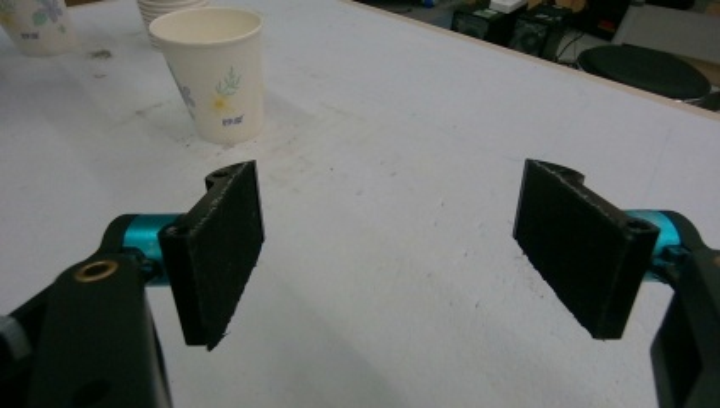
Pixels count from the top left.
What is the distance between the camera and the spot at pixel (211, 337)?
7.8 cm

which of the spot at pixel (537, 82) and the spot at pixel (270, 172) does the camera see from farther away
the spot at pixel (537, 82)

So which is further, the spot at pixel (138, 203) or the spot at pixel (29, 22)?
the spot at pixel (29, 22)

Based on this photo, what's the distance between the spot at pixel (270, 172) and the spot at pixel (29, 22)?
32.3 cm

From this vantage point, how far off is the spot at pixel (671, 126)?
33.1 cm

